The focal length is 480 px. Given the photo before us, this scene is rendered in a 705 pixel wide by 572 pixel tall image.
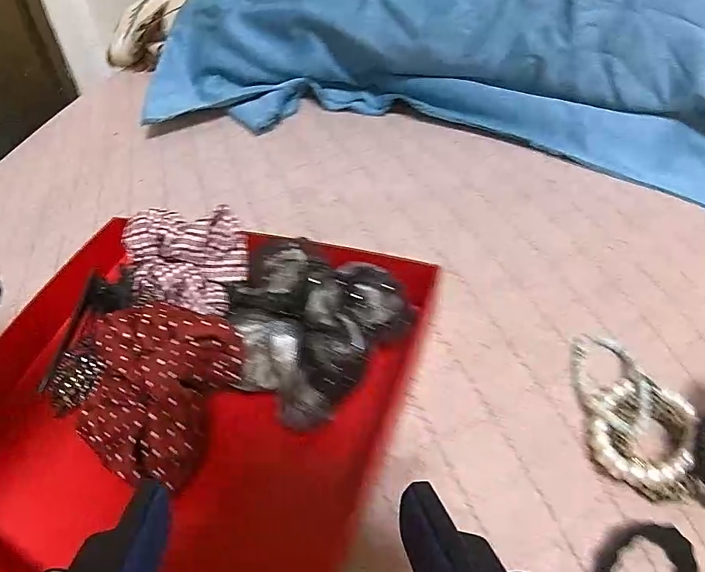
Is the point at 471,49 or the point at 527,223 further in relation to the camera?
the point at 471,49

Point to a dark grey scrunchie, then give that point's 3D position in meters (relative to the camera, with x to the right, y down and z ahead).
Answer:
(315, 318), at (-0.017, 0.014, 0.212)

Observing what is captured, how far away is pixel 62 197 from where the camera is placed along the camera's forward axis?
43.6 cm

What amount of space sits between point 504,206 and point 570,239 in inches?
2.28

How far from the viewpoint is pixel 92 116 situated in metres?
0.605

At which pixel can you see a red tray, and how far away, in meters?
[260,528], 0.182 meters

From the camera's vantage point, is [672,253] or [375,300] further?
[672,253]

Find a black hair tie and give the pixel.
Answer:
(644,559)

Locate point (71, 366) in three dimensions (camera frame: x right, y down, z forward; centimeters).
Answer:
(-14.6, 3.8, 21.5)

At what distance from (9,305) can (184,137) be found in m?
0.268

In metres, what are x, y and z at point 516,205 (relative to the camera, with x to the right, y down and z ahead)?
(0.128, -0.066, 0.356)

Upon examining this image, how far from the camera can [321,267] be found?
0.228m

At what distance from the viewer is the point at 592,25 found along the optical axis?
1.218 feet

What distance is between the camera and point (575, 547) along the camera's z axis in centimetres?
17.2

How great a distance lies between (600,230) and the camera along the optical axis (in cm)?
33.1

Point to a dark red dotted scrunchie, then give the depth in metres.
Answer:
(153, 380), 0.189 metres

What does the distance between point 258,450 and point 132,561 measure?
14.0 centimetres

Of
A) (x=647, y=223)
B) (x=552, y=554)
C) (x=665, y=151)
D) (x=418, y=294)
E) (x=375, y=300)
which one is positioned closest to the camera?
(x=552, y=554)

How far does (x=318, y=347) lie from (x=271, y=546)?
0.293ft

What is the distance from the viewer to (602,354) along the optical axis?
0.249 meters

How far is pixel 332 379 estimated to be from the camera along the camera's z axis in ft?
0.675
